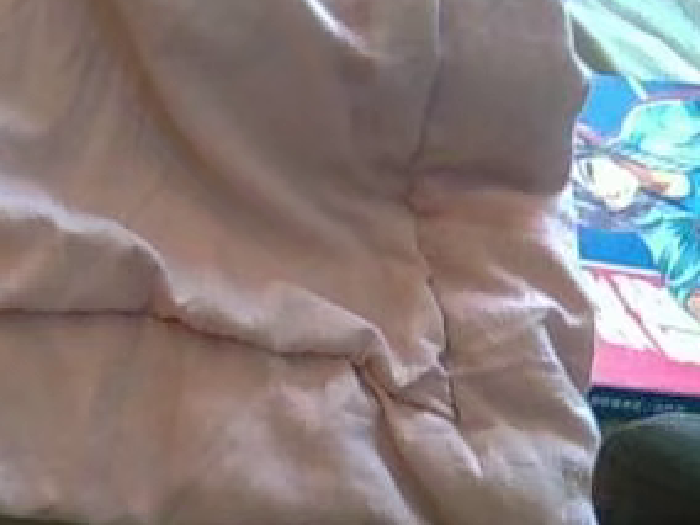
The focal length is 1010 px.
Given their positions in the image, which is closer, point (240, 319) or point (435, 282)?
point (240, 319)

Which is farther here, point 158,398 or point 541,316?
point 541,316

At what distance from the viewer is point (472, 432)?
27.8cm

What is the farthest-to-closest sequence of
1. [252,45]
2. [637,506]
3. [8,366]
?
[252,45] → [8,366] → [637,506]

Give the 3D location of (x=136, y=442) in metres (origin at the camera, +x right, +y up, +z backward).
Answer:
(-0.057, -0.048, -0.254)

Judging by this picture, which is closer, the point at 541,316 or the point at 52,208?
the point at 52,208

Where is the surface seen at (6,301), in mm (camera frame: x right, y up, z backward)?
(-87, -10, -243)

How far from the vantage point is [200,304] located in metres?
0.26

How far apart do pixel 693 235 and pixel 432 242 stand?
110 millimetres

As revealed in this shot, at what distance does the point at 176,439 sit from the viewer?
25.7 centimetres

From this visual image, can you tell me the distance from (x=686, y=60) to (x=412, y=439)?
0.24 meters

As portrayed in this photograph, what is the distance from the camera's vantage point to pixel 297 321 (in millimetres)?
272

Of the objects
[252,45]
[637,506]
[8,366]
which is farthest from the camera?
[252,45]

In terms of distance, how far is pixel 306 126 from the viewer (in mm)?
285

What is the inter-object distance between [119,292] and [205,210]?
38 millimetres

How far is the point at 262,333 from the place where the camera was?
0.874 ft

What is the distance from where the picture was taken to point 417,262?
0.30 metres

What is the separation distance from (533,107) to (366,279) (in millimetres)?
70

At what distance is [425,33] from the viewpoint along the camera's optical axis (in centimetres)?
28.4

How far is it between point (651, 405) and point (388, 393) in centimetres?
8.5

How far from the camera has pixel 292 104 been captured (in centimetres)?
28.2

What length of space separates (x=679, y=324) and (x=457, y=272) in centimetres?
8.2

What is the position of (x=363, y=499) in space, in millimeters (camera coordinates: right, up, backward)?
(3, -65, -266)
